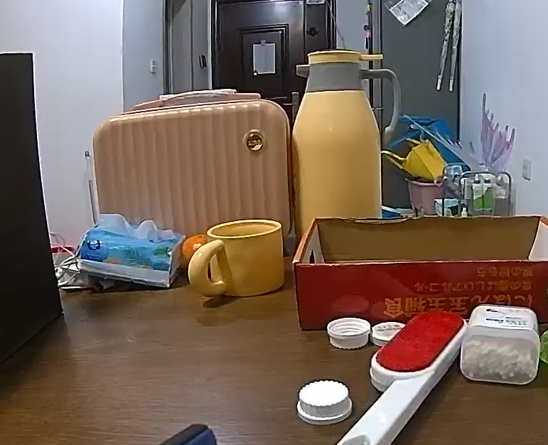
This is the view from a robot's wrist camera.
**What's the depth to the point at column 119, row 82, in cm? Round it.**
The camera is 290 centimeters from the point at column 119, row 82.

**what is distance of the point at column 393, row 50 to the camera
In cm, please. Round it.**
About 318 centimeters from the camera.

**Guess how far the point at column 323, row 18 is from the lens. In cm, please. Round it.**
I'd say 482 centimeters.

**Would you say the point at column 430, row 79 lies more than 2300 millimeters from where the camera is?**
Yes.

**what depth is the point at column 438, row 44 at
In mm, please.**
Its depth is about 3138 millimeters.

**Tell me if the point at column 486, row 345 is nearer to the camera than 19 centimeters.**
No.

